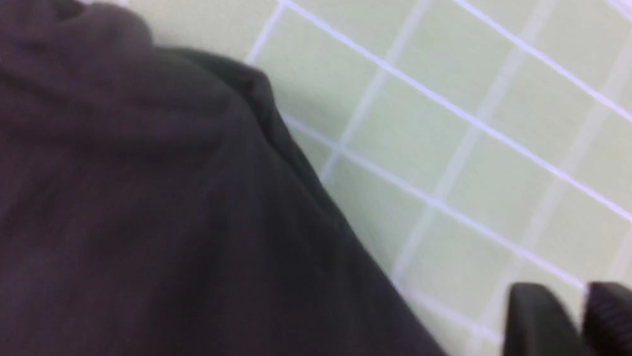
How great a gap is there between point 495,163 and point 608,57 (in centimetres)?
6.5

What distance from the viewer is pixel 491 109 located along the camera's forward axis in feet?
0.713

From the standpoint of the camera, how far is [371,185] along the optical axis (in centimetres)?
21.1

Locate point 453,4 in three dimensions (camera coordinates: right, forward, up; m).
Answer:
(0.051, 0.210, 0.065)

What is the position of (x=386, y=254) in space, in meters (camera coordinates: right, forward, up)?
(0.027, 0.214, -0.029)

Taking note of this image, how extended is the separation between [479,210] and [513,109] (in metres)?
0.041

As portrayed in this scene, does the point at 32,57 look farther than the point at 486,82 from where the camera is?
No

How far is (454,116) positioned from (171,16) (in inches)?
4.18

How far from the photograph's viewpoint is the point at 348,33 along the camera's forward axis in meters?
0.203

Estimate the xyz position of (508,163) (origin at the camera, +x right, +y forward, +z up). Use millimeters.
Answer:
(76, 221, 6)

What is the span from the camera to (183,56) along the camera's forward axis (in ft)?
0.630

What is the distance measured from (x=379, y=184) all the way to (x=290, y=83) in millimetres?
49

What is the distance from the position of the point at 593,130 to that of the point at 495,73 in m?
0.050

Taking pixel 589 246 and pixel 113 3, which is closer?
pixel 113 3

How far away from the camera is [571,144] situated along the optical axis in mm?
225

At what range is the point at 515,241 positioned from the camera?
0.225 metres

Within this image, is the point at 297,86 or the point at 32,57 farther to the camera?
the point at 297,86

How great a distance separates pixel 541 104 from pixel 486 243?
0.059m

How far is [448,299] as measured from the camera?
0.222m

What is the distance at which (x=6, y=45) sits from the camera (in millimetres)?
174

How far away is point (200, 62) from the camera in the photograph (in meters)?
0.194
